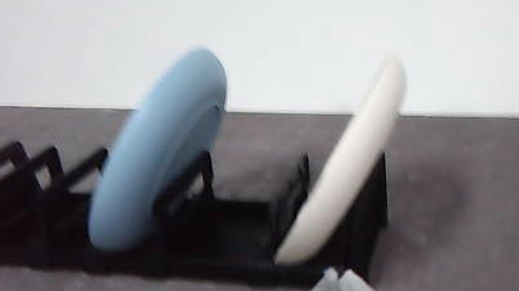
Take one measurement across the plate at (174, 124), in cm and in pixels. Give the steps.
Physical size ≈ 18.1 cm
Opposite edges: (92, 242), (220, 62)
Apparent size = sqrt((220 - 92)^2 + (242 - 62)^2) = 221 px
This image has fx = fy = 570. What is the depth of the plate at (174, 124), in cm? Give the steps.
Depth = focal length * physical size / apparent size = 570 * 18.1 / 221 = 46.7 cm
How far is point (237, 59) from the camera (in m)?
0.837
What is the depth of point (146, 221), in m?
0.486
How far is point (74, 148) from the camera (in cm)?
78.1
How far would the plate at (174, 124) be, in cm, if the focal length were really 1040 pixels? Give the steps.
Depth = focal length * physical size / apparent size = 1040 * 18.1 / 221 = 85.2 cm
